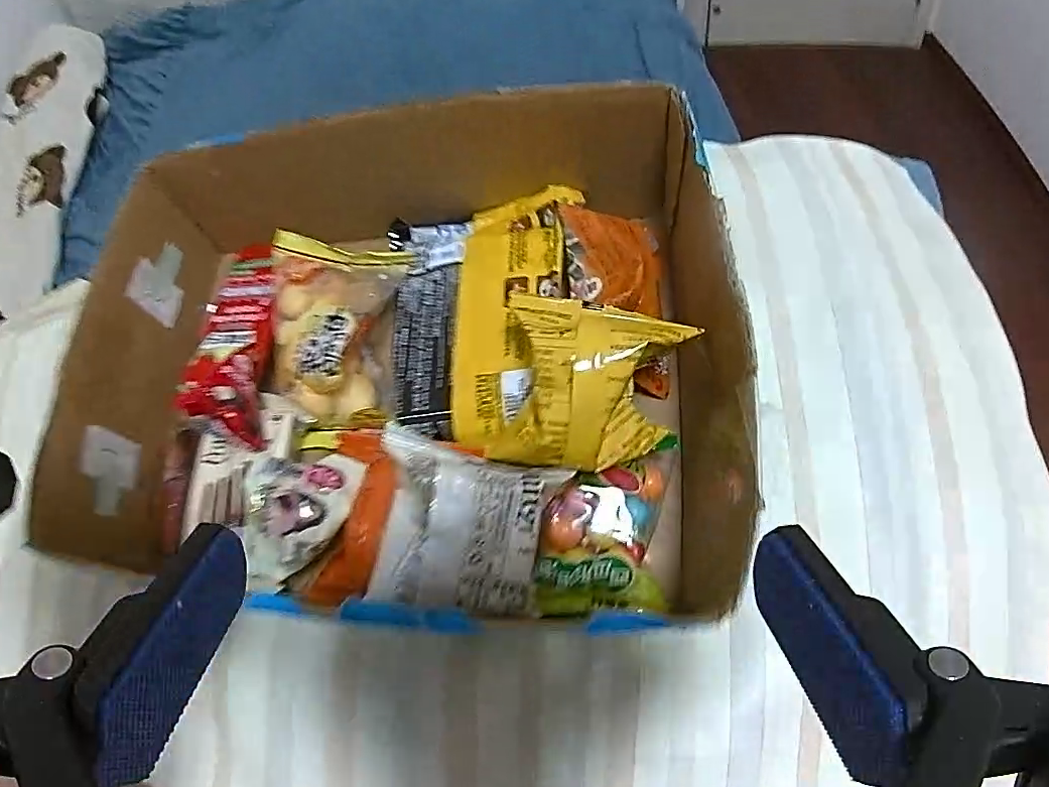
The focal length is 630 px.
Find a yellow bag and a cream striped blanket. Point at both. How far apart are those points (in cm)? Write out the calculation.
Yellow bag: at (577, 420), depth ≈ 29.4 cm
Cream striped blanket: at (655, 757), depth ≈ 26.9 cm
Offset across the image ≈ 18.6 cm
Depth offset = 29.4 − 26.9 = 2.5 cm
Total distance = √(offset across the image² + depth offset²) = √(18.6² + 2.5²) = 18.8 cm
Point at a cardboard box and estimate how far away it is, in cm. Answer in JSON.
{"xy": [337, 178], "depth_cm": 38.3}
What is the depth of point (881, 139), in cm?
146.1
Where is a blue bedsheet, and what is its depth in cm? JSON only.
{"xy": [577, 6], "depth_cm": 113.3}
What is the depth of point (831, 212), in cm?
39.7
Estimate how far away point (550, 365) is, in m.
0.300
